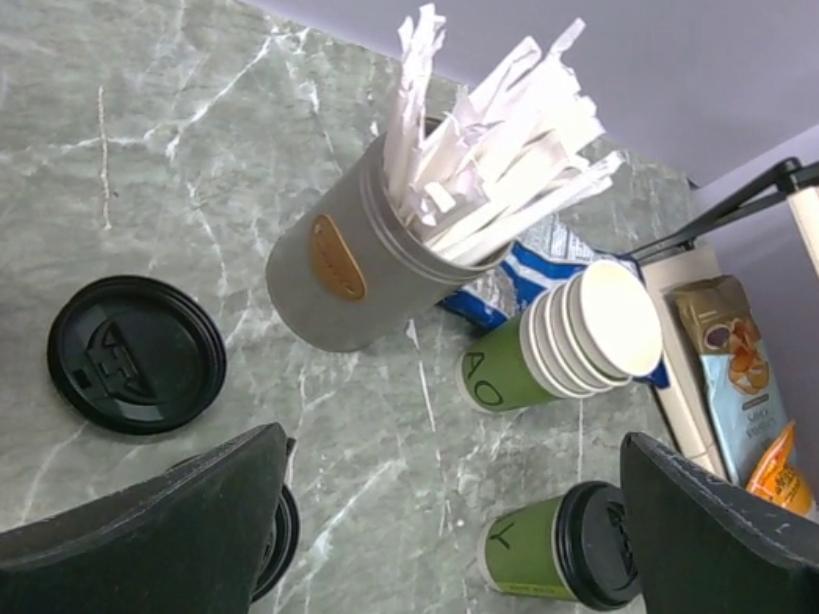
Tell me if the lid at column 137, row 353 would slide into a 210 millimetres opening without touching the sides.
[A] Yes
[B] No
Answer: A
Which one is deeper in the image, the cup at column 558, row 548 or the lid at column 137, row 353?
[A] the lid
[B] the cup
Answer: B
